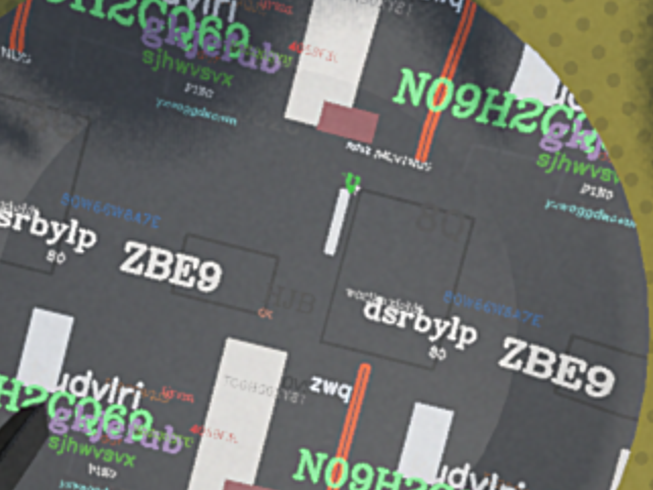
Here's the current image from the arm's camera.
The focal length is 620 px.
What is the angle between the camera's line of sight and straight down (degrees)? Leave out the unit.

7

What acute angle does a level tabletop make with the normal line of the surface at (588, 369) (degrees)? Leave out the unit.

65

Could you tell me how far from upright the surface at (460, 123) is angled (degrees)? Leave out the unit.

67

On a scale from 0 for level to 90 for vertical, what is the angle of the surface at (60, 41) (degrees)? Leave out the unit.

25

